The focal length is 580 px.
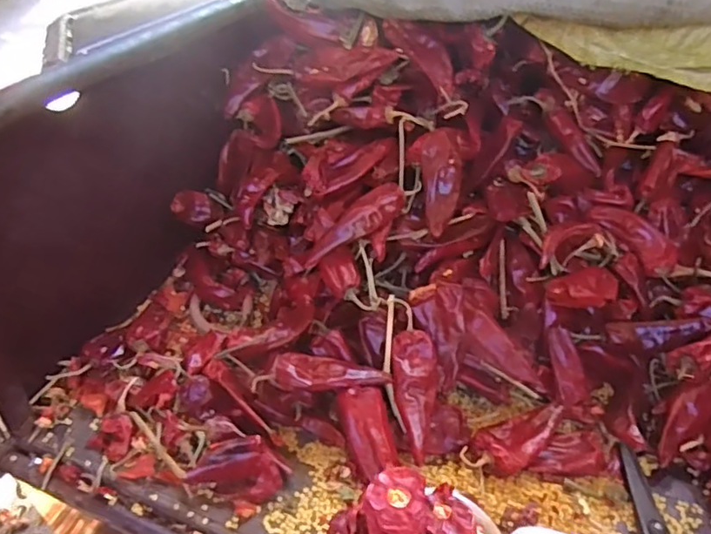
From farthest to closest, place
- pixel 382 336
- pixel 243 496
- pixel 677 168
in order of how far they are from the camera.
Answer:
1. pixel 677 168
2. pixel 382 336
3. pixel 243 496

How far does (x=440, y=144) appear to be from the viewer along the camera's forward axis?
1.500 ft

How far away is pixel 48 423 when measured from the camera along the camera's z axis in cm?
42.4

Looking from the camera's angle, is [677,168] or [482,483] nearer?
[482,483]

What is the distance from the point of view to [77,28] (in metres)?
0.430

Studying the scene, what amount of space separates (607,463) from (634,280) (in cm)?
14.1

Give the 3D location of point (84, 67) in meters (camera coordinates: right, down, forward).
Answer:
(-0.171, -0.127, 0.375)

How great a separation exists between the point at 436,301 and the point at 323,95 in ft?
0.709

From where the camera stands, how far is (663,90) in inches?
18.92

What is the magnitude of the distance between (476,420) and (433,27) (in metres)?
0.323

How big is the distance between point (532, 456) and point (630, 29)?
0.328 metres

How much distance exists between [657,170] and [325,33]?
1.025ft

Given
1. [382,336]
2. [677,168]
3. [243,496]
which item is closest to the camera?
[243,496]

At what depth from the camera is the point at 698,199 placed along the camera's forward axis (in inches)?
20.17

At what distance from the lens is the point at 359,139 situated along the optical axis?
540mm

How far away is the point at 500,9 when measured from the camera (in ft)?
1.414

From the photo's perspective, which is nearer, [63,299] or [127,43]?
[127,43]

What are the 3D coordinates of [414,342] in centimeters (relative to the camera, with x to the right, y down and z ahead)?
(4.4, 5.6, 43.1)

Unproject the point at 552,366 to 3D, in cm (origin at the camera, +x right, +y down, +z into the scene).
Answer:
(15.1, 7.6, 44.1)

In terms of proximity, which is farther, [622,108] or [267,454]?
[622,108]

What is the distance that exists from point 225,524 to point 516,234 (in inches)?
12.58

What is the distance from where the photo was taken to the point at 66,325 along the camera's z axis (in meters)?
0.519

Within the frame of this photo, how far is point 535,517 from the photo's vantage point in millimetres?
380
